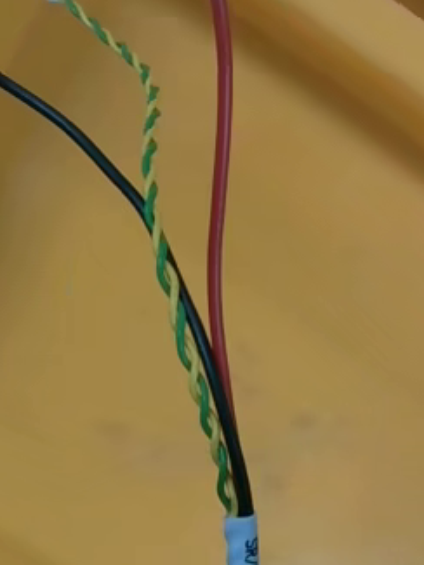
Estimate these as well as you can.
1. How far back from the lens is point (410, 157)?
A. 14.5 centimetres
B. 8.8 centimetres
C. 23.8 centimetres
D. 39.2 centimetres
C.
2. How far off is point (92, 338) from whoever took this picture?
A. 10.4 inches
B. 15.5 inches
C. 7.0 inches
A.
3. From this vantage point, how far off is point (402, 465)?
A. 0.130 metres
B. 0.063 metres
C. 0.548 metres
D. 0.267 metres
D.
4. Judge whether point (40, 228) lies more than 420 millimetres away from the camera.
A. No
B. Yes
A.
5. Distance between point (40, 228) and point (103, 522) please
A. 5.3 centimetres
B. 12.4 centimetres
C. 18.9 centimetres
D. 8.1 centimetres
B.
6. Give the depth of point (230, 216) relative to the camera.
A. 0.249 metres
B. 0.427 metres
A.
